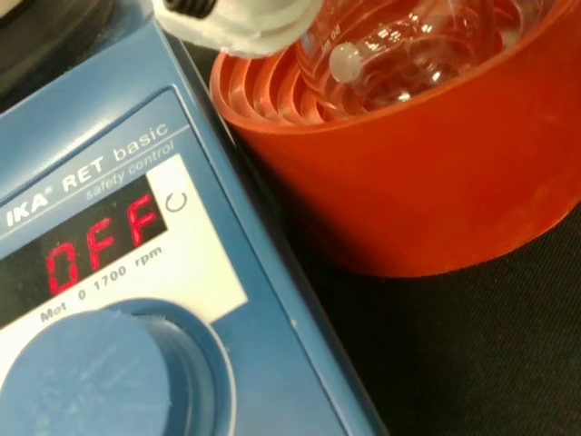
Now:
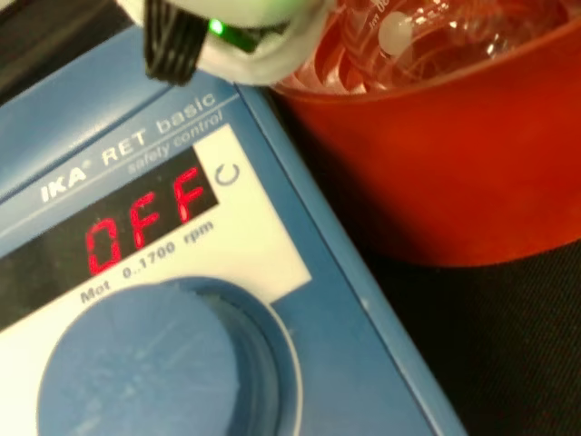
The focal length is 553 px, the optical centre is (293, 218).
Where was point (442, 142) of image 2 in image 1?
[373, 168]
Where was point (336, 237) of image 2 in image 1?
[270, 261]
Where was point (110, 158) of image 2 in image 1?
[70, 185]
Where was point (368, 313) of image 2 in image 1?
[296, 332]
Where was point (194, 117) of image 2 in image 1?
[148, 146]
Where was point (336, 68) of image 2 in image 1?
[290, 92]
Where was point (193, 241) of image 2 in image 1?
[143, 264]
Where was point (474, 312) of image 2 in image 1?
[412, 321]
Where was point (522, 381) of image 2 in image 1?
[450, 386]
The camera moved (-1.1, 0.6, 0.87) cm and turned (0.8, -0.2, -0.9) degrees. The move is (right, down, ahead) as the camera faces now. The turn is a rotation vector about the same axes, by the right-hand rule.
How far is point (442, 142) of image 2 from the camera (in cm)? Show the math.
In image 1: (373, 168)
Lens distortion: small
Corrected for the turn = (373, 168) rotated by (-0.8, 0.2, 0.9) degrees = (376, 177)
Shift in x = 376 - 442 = -66 px
Pixels from centre = 376 - 293 = 83 px
Depth = (focal length * move right - pixels from centre * move ahead) / shift = (553 * (-1.1) - 83 * 0.87) / (-66) = (-608.3 - 72.21) / (-66) = -680.51 / (-66) = 10.3 cm
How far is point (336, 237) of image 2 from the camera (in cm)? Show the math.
In image 1: (270, 261)
Lens distortion: small
Corrected for the turn = (270, 261) rotated by (-0.8, 0.2, 0.9) degrees = (271, 268)
Shift in x = 271 - 336 = -65 px
Pixels from centre = 271 - 293 = -22 px
Depth = (focal length * move right - pixels from centre * move ahead) / shift = (553 * (-1.1) - (-22) * 0.87) / (-65) = (-608.3 - (-19.14)) / (-65) = -589.16 / (-65) = 9.1 cm
